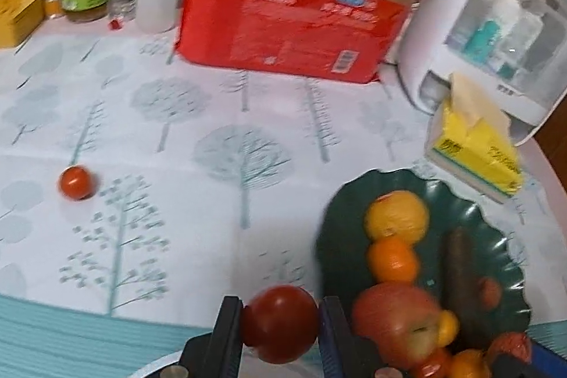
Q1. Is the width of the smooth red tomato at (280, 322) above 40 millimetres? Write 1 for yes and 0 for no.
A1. 0

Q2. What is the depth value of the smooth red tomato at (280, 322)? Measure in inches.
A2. 4.3

